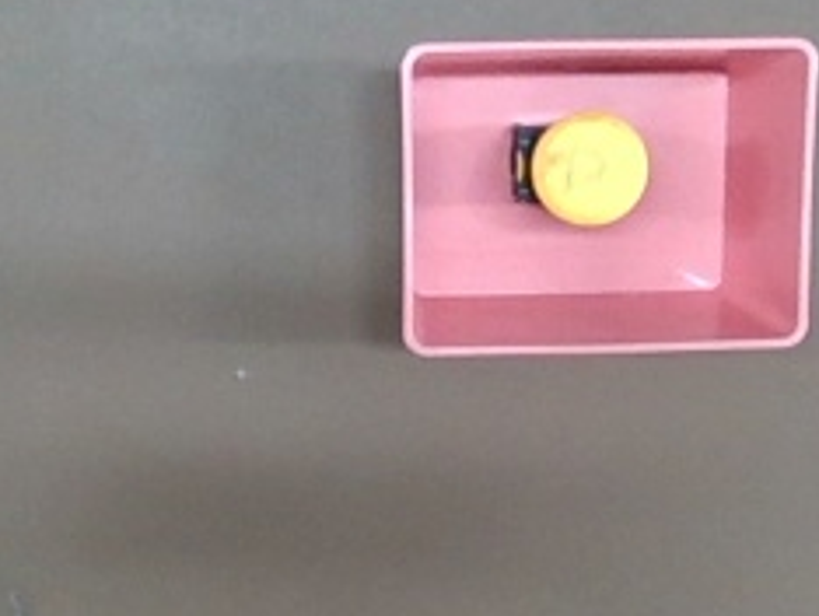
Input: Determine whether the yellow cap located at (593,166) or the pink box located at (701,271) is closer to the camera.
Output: yellow cap
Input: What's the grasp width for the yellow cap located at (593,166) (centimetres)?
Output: 3.8
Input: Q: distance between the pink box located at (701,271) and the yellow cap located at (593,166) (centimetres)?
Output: 11.5
